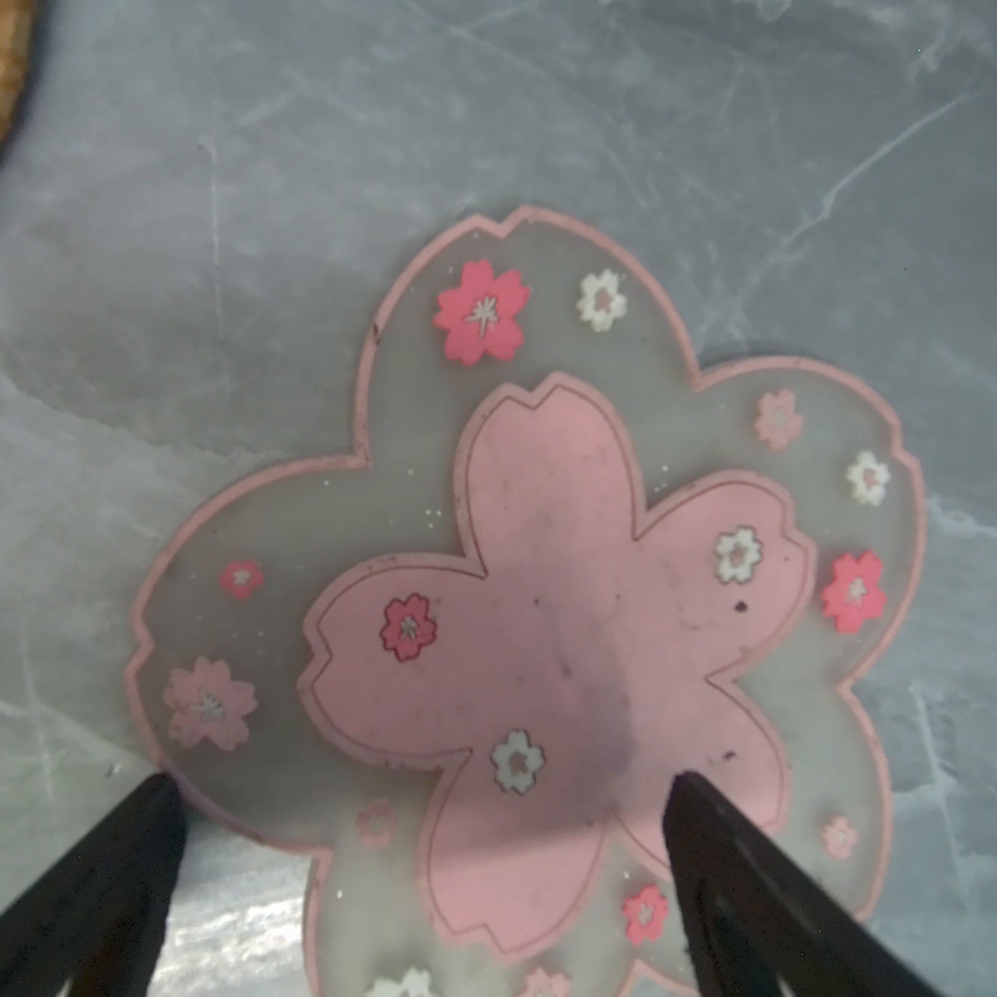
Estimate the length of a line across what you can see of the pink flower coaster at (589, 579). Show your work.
True size ≈ 14.5 cm
Edge pixels: (152, 569), (879, 653)
Apparent size = sqrt((879 - 152)^2 + (653 - 569)^2) = 732 px
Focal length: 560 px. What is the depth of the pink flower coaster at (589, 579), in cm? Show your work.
Depth = focal length * true size / apparent size = 560 * 14.5 / 732 = 11.1 cm
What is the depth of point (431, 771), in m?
0.104
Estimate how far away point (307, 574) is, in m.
0.100
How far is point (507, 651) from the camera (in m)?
0.106
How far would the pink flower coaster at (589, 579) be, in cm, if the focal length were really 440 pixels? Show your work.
Depth = focal length * true size / apparent size = 440 * 14.5 / 732 = 8.7 cm
